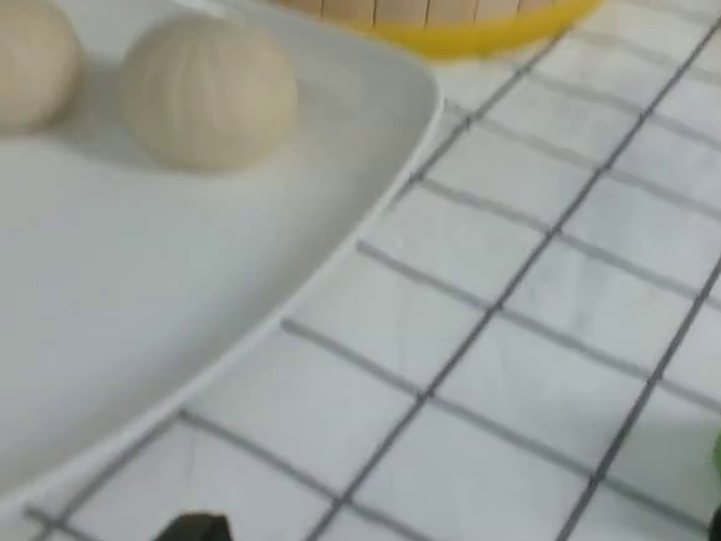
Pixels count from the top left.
Query: distance from camera to the point at (119,289)?
A: 30.5 centimeters
B: 43.6 centimeters
C: 21.3 centimeters
Result: A
Query: What distance separates the point at (20,163) from the camera?
A: 135.1 centimeters
B: 34.2 centimeters
C: 68.0 centimeters
Result: B
Query: Tell me how far into the scene the point at (291,139) sits, measured from the camera.
A: 77.1 centimeters
B: 35.5 centimeters
C: 52.3 centimeters
Result: B
Query: Could you estimate how far the point at (61,248) is from the camera?
A: 46.7 centimeters
B: 21.3 centimeters
C: 69.1 centimeters
D: 31.6 centimeters
Result: D
Query: Identify the one closer to the camera: the point at (675,259) or the point at (98,445).
A: the point at (98,445)
B: the point at (675,259)
Result: A
